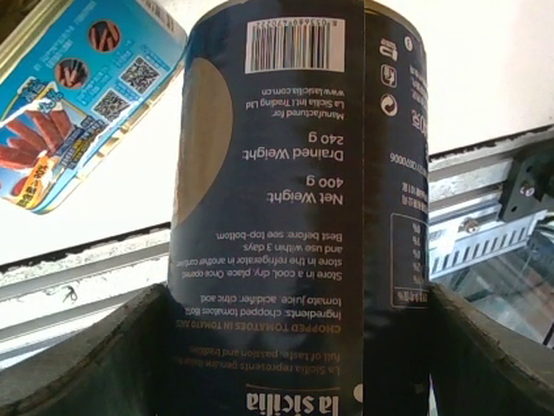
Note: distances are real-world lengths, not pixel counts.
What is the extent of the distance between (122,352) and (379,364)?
5.3 centimetres

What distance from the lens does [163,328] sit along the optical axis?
0.428 ft

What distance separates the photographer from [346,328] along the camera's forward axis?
0.345 feet

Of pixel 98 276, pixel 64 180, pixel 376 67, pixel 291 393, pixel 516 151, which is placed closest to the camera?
pixel 291 393

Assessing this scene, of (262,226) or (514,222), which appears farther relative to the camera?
(514,222)

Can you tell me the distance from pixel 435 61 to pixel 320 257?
237 mm

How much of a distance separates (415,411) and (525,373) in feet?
0.129

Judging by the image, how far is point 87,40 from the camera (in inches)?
6.78

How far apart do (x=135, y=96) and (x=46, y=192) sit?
1.97 inches

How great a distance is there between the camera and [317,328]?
0.104 m

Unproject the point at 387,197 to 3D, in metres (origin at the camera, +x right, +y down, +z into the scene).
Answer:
(0.025, -0.002, 0.117)

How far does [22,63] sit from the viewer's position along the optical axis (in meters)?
0.168

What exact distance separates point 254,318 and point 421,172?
57 millimetres

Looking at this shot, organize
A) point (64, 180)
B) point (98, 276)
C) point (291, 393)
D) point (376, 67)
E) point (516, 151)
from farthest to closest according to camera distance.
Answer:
point (516, 151), point (98, 276), point (64, 180), point (376, 67), point (291, 393)

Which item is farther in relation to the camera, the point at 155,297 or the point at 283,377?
the point at 155,297

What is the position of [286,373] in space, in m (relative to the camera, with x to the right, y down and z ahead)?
(0.002, 0.033, 0.102)

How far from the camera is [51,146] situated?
18.7 cm

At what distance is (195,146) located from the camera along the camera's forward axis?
0.414 feet

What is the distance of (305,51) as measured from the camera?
0.393 feet

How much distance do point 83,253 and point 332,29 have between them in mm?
209

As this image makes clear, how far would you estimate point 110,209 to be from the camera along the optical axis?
273 millimetres

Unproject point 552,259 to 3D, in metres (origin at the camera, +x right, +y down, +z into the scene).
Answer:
(0.291, 0.054, 0.520)

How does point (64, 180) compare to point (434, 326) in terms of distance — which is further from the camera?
point (64, 180)
